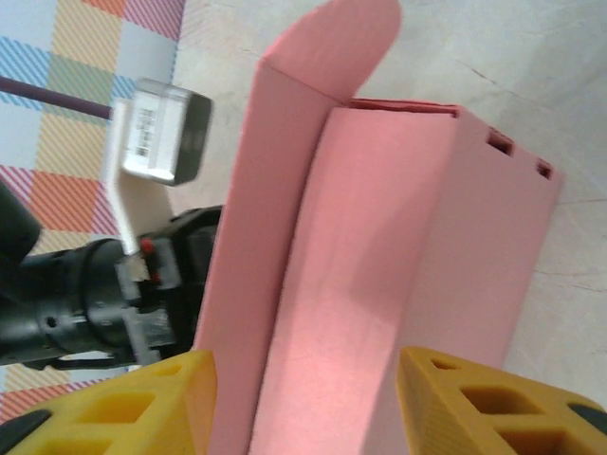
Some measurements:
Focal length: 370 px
I'd like the distance from the camera to the paper box at (379, 266).

4.2 inches

camera to the surface at (77, 281) longer than camera to the surface at (317, 239)?

yes

Along the viewing direction, how far away is the surface at (194, 198)?

18.6 inches

